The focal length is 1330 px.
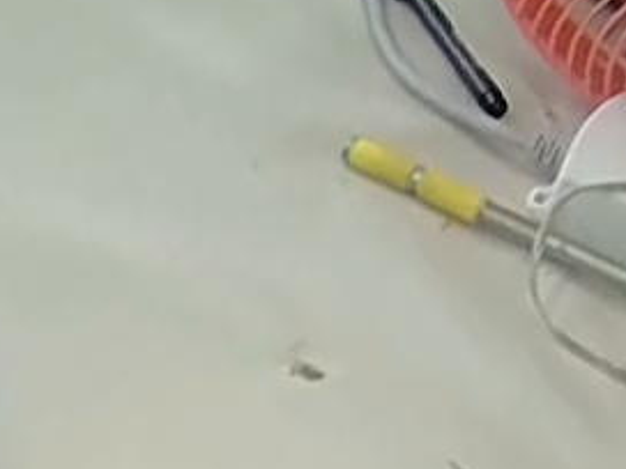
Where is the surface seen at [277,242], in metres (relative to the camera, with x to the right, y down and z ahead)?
(-0.012, 0.003, 0.468)

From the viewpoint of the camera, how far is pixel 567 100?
0.55 m

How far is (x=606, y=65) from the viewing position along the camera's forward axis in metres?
0.54

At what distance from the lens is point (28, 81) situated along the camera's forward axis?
559mm

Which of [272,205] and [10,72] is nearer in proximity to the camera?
[272,205]

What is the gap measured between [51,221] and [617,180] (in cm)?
20.1

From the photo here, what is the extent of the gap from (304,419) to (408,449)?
3.2 centimetres

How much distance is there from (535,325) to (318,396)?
84 mm

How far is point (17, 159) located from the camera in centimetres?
51.0

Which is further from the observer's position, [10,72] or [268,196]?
[10,72]

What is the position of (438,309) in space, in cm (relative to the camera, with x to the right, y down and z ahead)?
(4.3, 2.5, 45.1)

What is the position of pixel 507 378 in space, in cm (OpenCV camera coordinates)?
(6.3, 4.7, 42.7)

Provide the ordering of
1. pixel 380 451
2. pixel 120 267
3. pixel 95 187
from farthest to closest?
pixel 95 187 > pixel 120 267 > pixel 380 451

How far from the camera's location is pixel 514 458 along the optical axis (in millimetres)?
399

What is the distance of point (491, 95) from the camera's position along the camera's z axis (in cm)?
54.5

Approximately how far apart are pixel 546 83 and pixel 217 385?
23.2cm

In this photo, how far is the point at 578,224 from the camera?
1.551 ft

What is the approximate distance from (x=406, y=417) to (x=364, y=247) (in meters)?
0.08

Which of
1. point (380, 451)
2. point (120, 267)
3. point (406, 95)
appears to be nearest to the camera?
point (380, 451)

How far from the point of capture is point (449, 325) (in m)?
0.45

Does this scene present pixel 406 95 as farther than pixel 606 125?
Yes

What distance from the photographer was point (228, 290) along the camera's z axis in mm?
445

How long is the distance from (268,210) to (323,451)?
0.392 feet
